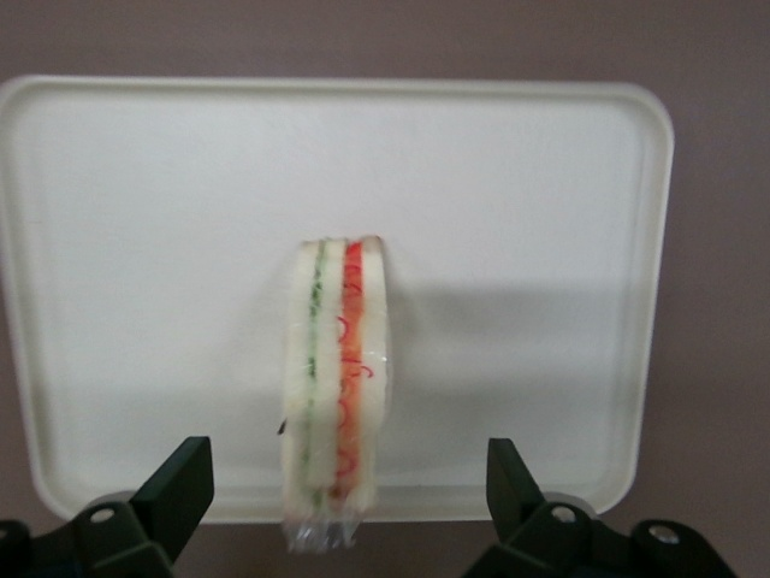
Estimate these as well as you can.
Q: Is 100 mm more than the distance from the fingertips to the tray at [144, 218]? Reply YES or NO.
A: NO
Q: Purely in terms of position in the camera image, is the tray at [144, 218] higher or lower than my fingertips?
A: higher
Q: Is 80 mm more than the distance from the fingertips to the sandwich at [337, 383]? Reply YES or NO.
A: YES
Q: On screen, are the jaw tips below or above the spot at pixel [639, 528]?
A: above
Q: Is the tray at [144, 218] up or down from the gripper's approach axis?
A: up
